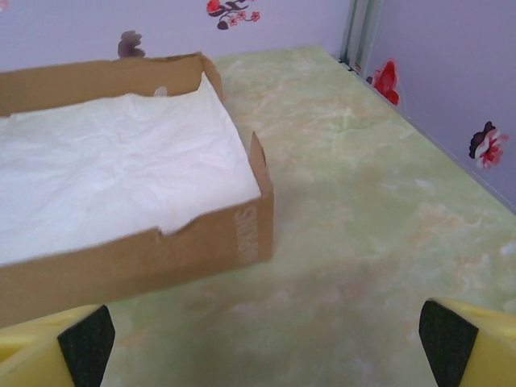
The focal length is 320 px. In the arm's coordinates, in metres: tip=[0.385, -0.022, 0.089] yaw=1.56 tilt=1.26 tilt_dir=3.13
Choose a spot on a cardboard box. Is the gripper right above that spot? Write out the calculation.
Cardboard box: at (161, 258)
Where the gripper would land: below the picture
Error right in the picture ≈ -0.053 m
Error up in the picture ≈ 0.051 m
Picture right, in the arm's axes = (cos(yaw), sin(yaw)) = (cos(1.56), sin(1.56)) = (0.011, 1.000)
Picture up, in the arm's axes = (-sin(yaw), cos(yaw)) = (-1.000, 0.011)
Move = error right · picture right + error up · picture up = -0.053 · (0.011, 1.000) + 0.051 · (-1.000, 0.011) = (-0.052, -0.052) m
New position = tip + move = (0.385, -0.022) + (-0.052, -0.052) = (0.333, -0.074) m
Distance to move = √((-0.052)² + (-0.052)²) = 0.074 m
Lined up (within 0.02 m)? 0.074 ≥ 0.02, so no
